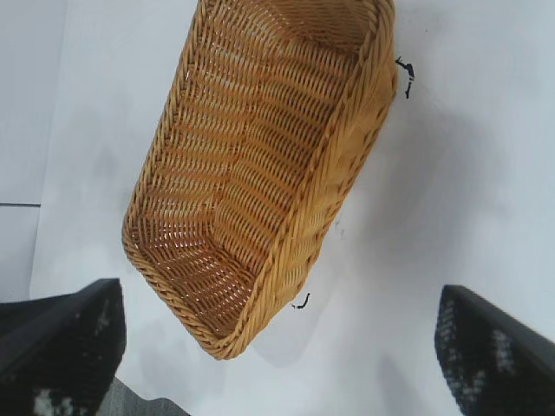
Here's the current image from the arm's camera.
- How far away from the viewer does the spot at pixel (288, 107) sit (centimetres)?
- Approximately 40.2 cm.
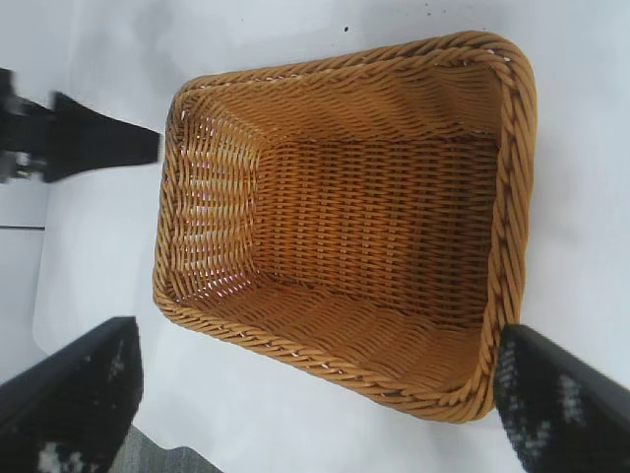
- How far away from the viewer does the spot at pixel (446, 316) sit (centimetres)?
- Approximately 32.9 cm.
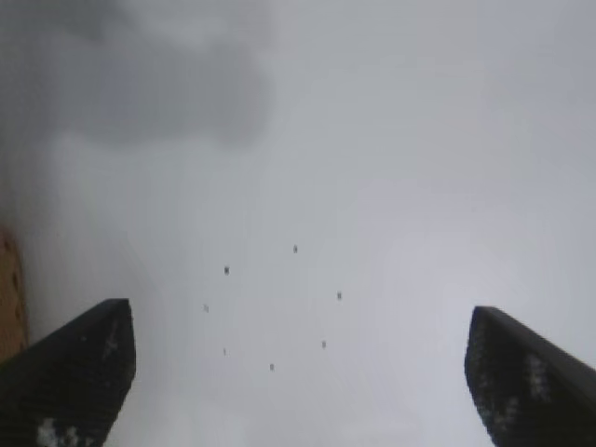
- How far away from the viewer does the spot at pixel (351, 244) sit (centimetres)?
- Approximately 32.1 cm.
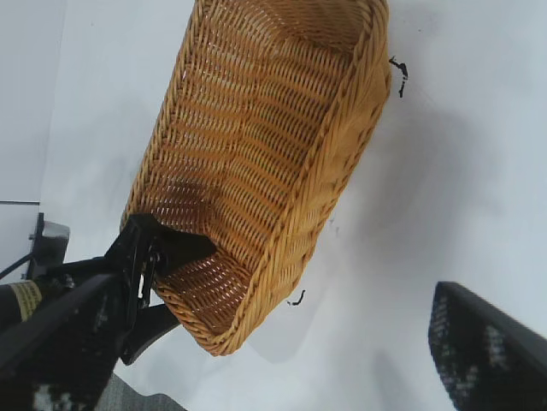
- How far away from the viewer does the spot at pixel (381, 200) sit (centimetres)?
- Approximately 34.0 cm.
